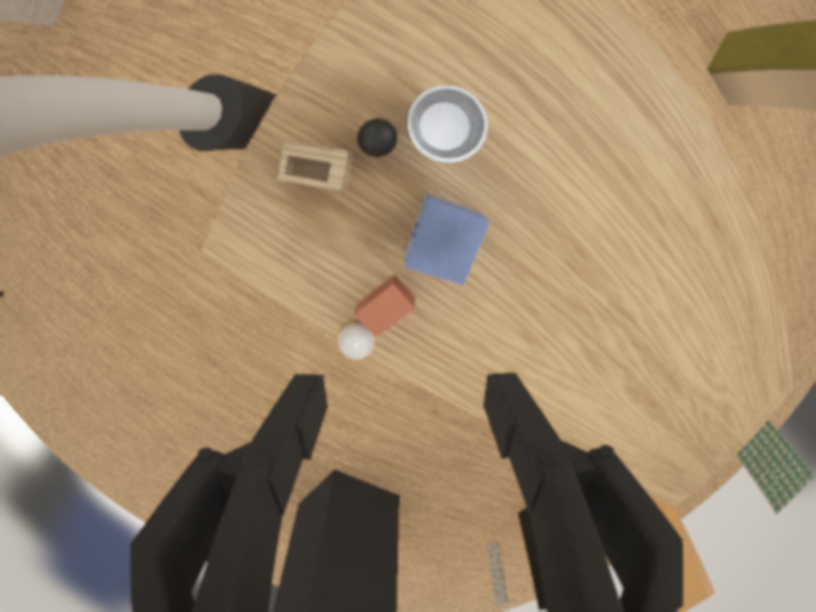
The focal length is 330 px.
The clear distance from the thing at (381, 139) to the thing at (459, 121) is 1.1 centimeters.
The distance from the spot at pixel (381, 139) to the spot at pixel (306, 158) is 8.3 centimeters.
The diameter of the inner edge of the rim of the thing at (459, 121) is 6.9 centimeters.
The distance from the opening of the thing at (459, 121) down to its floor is 2.9 centimeters.
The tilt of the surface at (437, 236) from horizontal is 0°.
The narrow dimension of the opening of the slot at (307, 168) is 2.0 centimeters.
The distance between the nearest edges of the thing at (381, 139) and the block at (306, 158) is 0.9 centimeters.
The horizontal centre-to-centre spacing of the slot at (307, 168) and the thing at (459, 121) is 13.8 centimeters.
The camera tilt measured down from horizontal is 64°.
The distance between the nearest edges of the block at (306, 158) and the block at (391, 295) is 11.0 centimeters.
